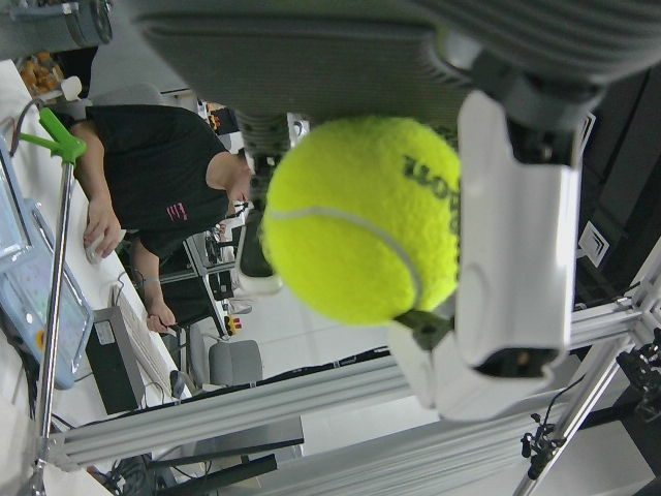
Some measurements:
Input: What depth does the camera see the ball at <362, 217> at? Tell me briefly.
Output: 0.108 m, roughly.
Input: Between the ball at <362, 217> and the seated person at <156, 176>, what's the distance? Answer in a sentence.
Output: The distance is about 1.423 m.
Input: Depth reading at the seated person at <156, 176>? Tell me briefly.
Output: 1.415 m or so.
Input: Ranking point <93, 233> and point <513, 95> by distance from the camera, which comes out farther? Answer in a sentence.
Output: The farther one is point <93, 233>.
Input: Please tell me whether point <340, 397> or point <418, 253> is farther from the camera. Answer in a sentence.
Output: That would be point <340, 397>.
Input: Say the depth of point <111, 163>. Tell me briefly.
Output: 1.379 m.
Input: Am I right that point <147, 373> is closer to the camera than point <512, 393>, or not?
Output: No
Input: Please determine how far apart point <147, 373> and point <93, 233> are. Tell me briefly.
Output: Around 0.468 m.
